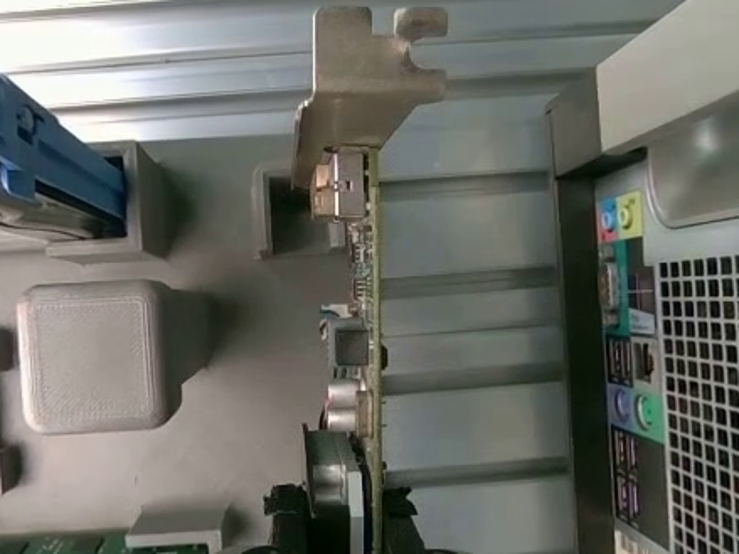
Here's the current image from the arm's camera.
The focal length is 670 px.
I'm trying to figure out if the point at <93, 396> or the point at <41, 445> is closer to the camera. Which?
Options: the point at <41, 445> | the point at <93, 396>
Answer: the point at <93, 396>
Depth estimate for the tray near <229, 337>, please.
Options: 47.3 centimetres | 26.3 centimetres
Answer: 26.3 centimetres
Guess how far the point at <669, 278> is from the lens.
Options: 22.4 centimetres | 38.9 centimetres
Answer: 22.4 centimetres
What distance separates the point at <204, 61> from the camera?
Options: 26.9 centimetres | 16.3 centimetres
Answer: 26.9 centimetres
